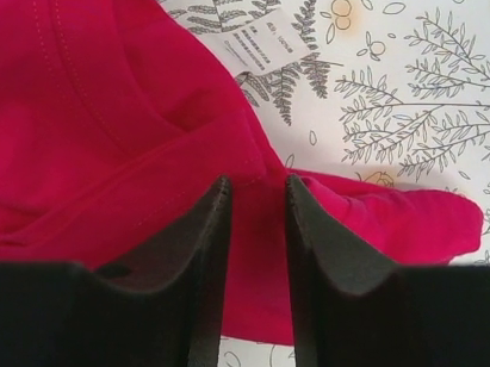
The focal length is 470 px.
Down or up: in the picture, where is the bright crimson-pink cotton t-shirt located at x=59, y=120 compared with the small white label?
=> down
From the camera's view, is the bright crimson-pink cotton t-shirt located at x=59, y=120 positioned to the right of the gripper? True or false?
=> False.
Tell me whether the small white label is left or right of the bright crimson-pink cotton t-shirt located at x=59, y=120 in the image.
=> right
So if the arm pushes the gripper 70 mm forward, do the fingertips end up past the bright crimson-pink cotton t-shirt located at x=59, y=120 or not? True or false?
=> True.
